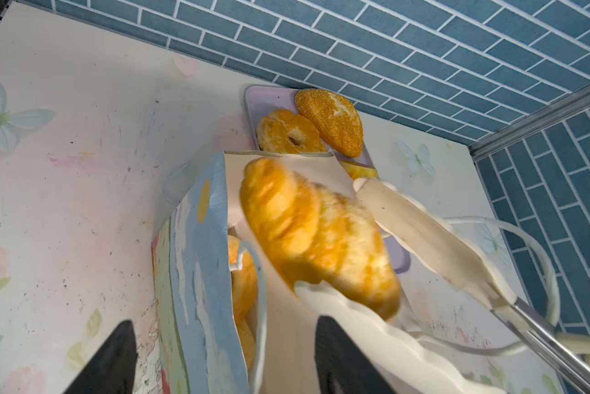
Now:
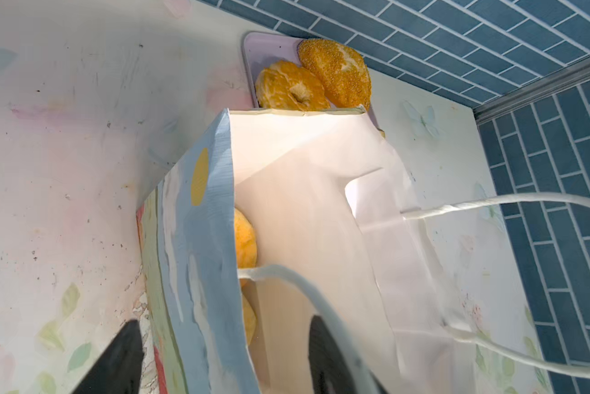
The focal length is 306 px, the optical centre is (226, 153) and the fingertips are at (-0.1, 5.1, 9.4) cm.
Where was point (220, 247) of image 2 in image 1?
[216, 249]
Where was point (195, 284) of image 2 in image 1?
[199, 284]
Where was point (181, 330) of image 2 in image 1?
[186, 334]
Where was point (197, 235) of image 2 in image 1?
[201, 245]
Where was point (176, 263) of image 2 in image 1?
[185, 274]
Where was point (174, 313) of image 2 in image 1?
[181, 321]
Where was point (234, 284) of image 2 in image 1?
[226, 277]
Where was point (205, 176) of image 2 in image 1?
[207, 199]
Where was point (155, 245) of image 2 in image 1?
[168, 267]
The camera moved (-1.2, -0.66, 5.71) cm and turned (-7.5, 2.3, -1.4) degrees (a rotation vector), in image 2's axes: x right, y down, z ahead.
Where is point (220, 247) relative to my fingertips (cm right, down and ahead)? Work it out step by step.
Same point in image 1: (216, 249)
Lens distortion: small
Without the rotation = (216, 249) rotated by (7.5, -2.3, 1.4) degrees = (202, 206)
Parallax in y = 206 - 247 = -41 px
Pixels from centre = 206 - 153 = 53 px
Depth = (focal length × move down - pixels from centre × move ahead) / parallax = (306 × (-0.66) - 53 × 5.71) / (-41) = (-201.96 - 302.63) / (-41) = -504.59 / (-41) = 12.3 cm
Right of the camera ≈ -0.2 cm
Down from the camera ≈ 3.5 cm
From the fingertips = (right, down, depth) - fingertips = (-0.2, 3.5, 12.3) - (-0.1, 5.1, 9.4) = (-0.1, -1.6, 2.9) cm
Would closing now pinch that exact spot? no
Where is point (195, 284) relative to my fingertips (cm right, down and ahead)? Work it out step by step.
Same point in image 1: (199, 284)
Lens distortion: small
Without the rotation = (199, 284) rotated by (7.5, -2.3, 1.4) degrees = (185, 239)
Parallax in y = 239 - 284 = -45 px
Pixels from centre = 239 - 153 = 86 px
Depth = (focal length × move down - pixels from centre × move ahead) / parallax = (306 × (-0.66) - 86 × 5.71) / (-45) = (-201.96 - 491.06) / (-45) = -693.02 / (-45) = 15.4 cm
Right of the camera ≈ -1.5 cm
Down from the camera ≈ 6.1 cm
From the fingertips = (right, down, depth) - fingertips = (-1.5, 6.1, 15.4) - (-0.1, 5.1, 9.4) = (-1.4, 1.0, 6.0) cm
Would closing now pinch that exact spot? no
